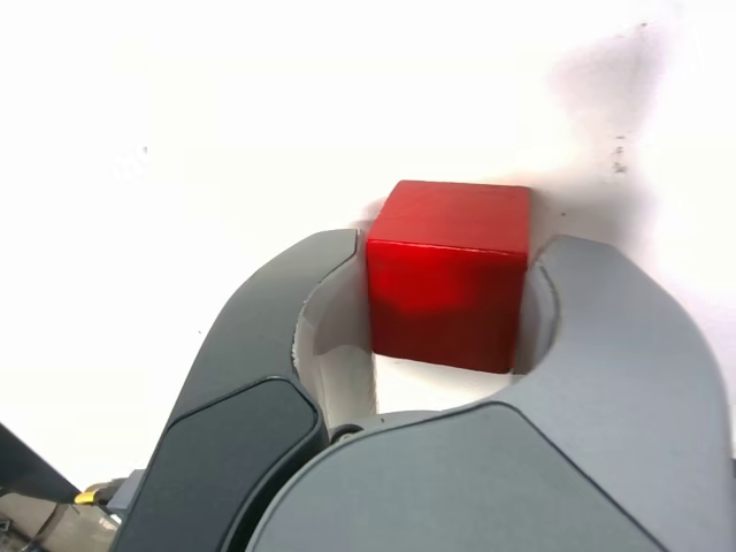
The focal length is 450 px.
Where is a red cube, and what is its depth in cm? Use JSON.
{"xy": [450, 276], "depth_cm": 10.7}
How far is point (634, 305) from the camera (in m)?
0.078
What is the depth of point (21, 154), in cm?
18.4
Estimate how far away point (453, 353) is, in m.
0.118
